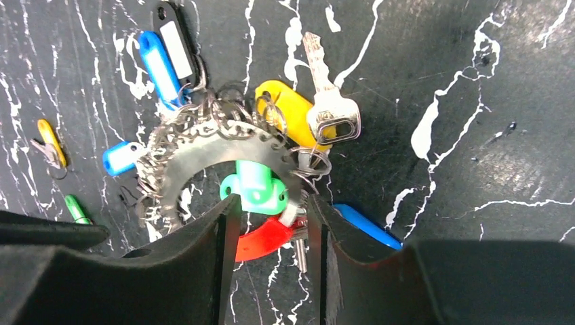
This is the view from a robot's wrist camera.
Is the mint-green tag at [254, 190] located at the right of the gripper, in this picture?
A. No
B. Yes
A
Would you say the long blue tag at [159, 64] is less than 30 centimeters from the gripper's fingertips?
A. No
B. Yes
B
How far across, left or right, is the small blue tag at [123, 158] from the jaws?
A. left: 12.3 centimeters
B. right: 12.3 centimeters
A
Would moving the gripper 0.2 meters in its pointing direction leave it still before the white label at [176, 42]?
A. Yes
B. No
B
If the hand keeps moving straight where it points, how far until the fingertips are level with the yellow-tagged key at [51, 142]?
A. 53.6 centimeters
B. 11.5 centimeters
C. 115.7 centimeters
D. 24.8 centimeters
B
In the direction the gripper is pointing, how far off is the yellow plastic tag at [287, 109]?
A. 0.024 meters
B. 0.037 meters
B
